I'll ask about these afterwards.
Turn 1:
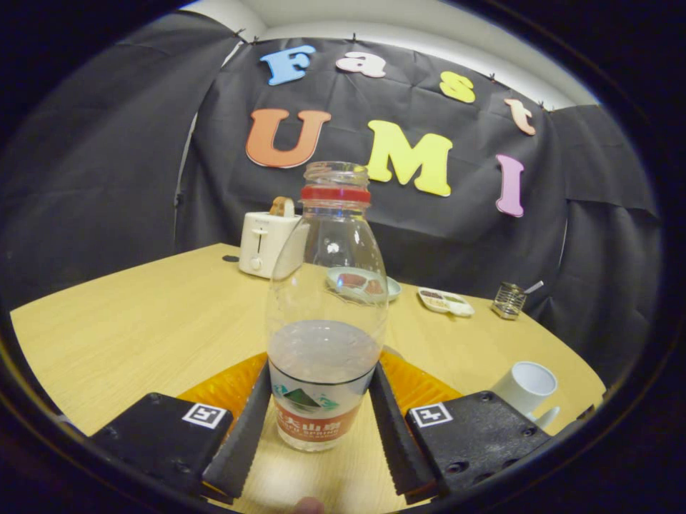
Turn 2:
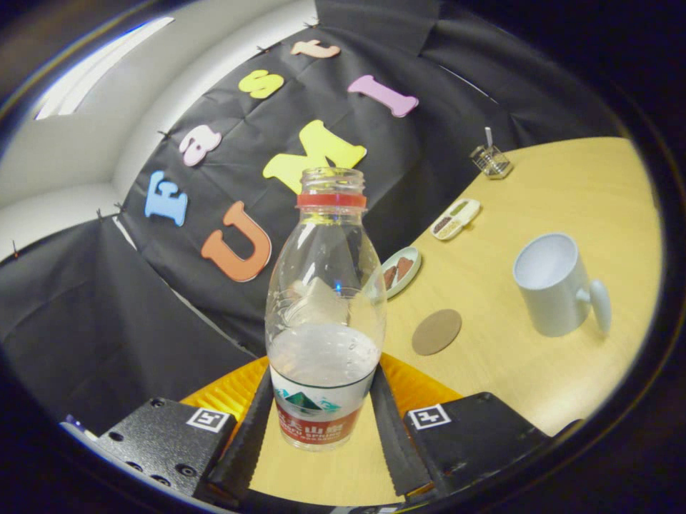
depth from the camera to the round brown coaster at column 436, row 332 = 0.357m.
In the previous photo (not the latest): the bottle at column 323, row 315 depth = 0.093m.
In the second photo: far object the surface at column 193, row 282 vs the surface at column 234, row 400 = The surface at column 193, row 282.
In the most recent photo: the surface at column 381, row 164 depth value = 0.814m.
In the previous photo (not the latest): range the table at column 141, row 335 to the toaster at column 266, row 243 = 0.375m.
